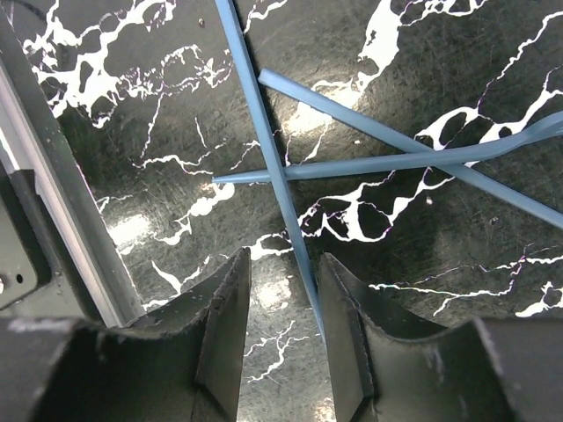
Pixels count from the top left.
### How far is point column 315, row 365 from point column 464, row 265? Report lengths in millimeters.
approximately 85 mm

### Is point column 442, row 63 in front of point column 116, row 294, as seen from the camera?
yes

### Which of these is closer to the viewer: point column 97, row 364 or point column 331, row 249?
point column 97, row 364

